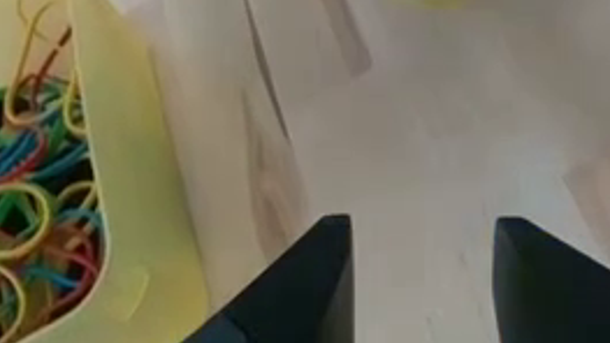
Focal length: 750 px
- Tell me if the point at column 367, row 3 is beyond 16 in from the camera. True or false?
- false
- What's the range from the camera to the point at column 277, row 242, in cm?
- About 28.8 cm.
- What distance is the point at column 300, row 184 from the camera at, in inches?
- It's about 11.5 in away.
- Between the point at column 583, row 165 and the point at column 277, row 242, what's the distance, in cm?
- ~11.5 cm
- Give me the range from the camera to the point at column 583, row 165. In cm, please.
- Its depth is about 24.3 cm.
